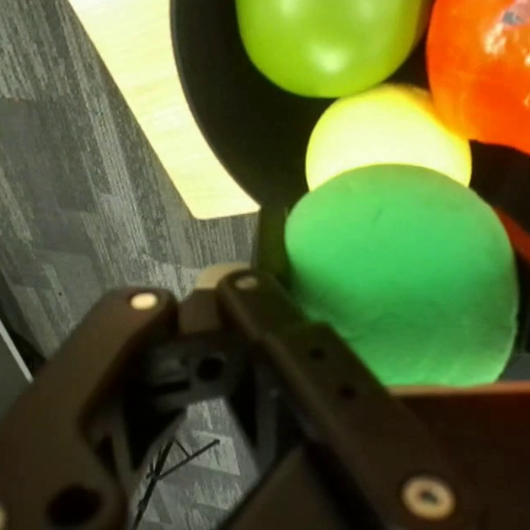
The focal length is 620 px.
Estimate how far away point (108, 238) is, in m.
1.52
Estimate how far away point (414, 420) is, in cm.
8.0
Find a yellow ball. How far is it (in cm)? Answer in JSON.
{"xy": [379, 126], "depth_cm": 20.7}
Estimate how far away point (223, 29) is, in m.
0.23
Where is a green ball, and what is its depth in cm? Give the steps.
Pixel: (398, 246)
Opposite edges: (290, 275), (515, 275)
Span in pixels = 515 - 290 = 225 px
True span ≈ 4.9 cm
Distance = focal length × true span / span in pixels = 620 × 4.9 / 225 = 13.5 cm
